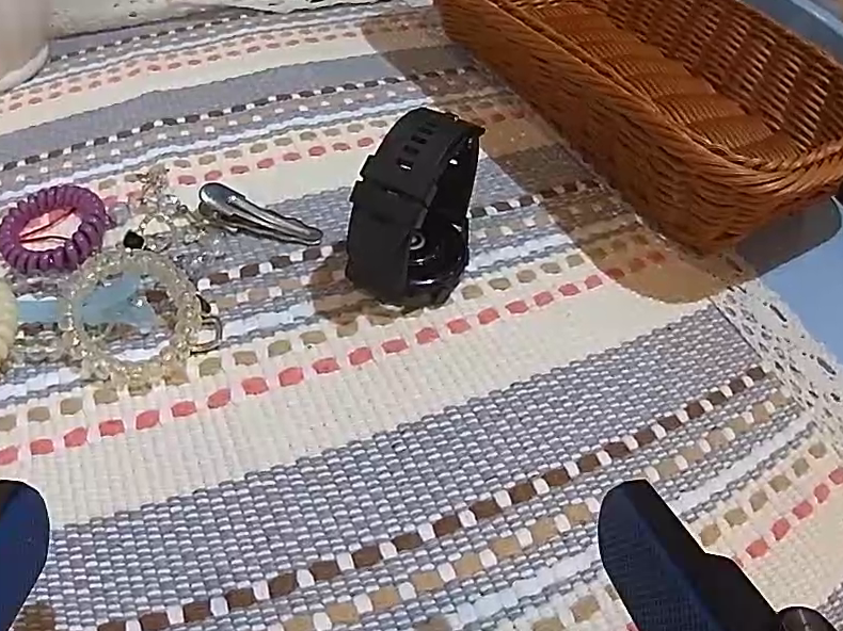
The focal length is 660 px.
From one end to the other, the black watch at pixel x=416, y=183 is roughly 70 mm.
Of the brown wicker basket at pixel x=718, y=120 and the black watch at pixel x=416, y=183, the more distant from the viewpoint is the brown wicker basket.
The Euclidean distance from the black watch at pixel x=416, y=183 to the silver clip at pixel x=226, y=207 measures 94 mm.
